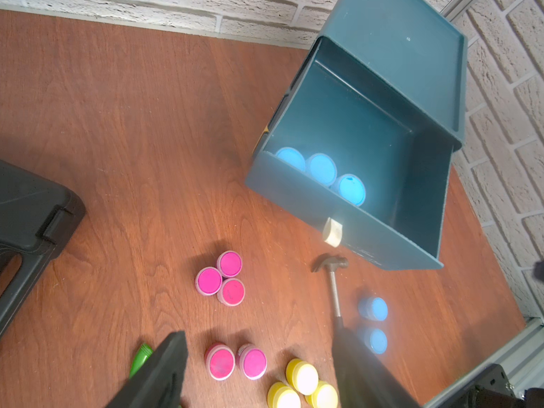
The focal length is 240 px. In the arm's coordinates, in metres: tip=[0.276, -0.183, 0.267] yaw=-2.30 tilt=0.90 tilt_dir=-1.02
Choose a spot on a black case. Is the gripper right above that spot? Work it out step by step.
Black case: pixel (0, 213)
Going straight down, the gripper lands at: (198, 313)
Offset right in the image ≈ -0.203 m
Offset up in the image ≈ 0.089 m
Image right, in the arm's axes = (cos(yaw), sin(yaw)) = (cos(-2.30), sin(-2.30)) = (-0.666, -0.746)
Image up, in the arm's axes = (-sin(yaw), cos(yaw)) = (0.746, -0.666)
Move = offset right * image right + offset up * image up = -0.203 * (-0.666, -0.746) + 0.089 * (0.746, -0.666) = (0.202, 0.092) m
Target = tip + move = (0.276, -0.183) + (0.202, 0.092) = (0.478, -0.091) m
Distance to move = sqrt(0.202^2 + 0.092^2) = 0.222 m
Lined up (within 0.02 m)? 0.222 >= 0.02, so no
